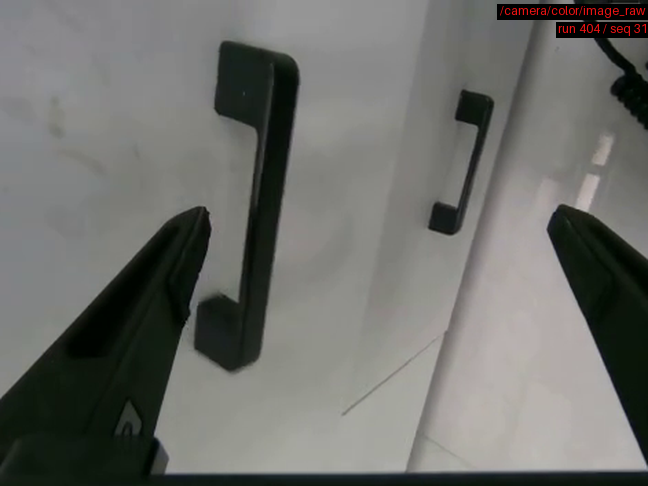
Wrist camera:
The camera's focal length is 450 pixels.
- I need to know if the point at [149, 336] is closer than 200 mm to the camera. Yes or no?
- Yes.
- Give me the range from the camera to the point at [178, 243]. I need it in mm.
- Roughly 106 mm.
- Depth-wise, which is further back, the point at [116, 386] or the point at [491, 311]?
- The point at [491, 311].
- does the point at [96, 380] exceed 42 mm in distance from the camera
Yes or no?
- Yes.
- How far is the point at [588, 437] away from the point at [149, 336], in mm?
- Roughly 486 mm.
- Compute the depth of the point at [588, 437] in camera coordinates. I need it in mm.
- Roughly 429 mm.
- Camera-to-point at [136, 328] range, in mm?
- Roughly 83 mm.
